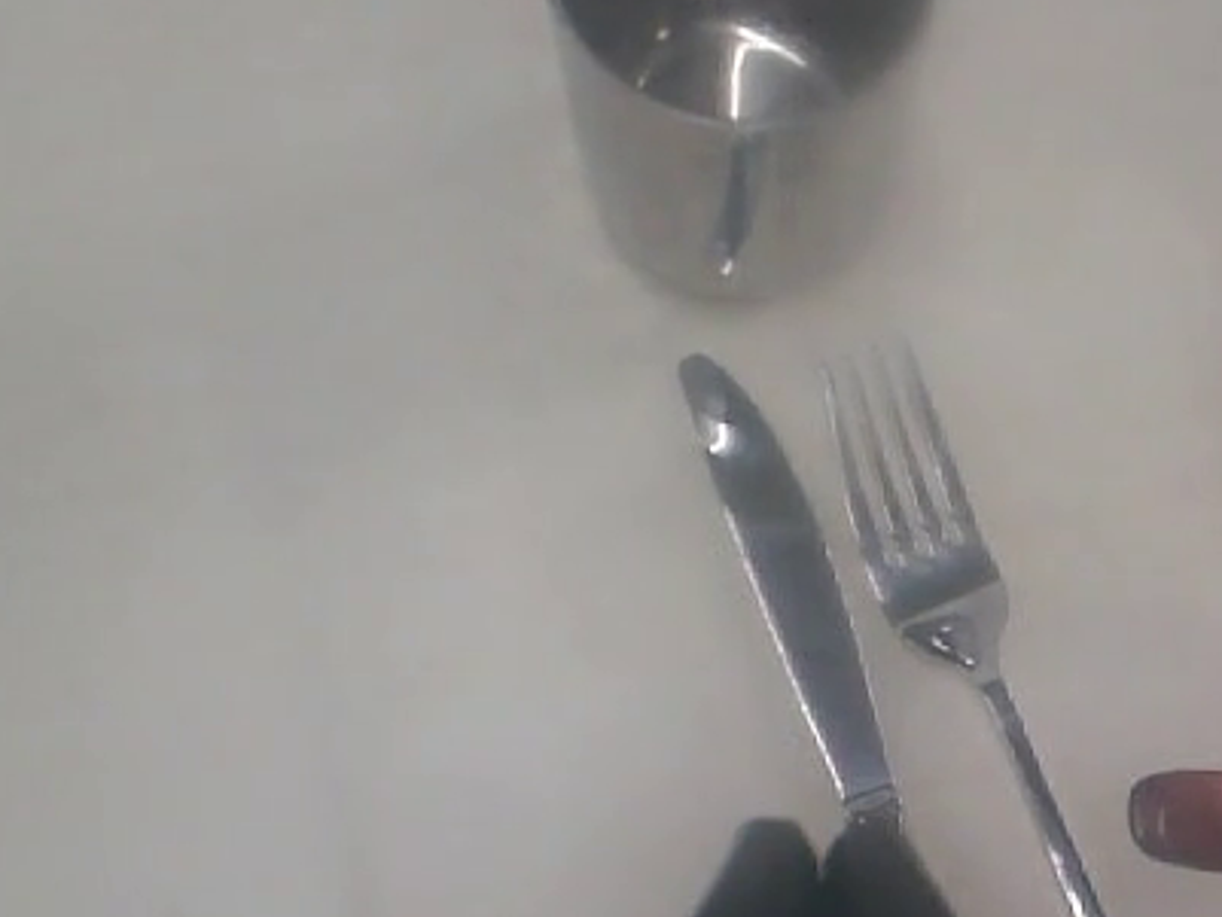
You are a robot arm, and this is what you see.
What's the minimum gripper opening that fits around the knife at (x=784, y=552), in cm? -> 1.6 centimetres
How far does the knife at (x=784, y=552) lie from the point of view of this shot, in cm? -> 31.8 centimetres
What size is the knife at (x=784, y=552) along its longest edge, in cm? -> 10.6 centimetres
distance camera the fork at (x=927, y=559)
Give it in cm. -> 32.0 centimetres
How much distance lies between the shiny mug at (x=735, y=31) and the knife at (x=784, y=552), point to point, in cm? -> 11.1 centimetres
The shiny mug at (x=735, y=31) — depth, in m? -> 0.319 metres
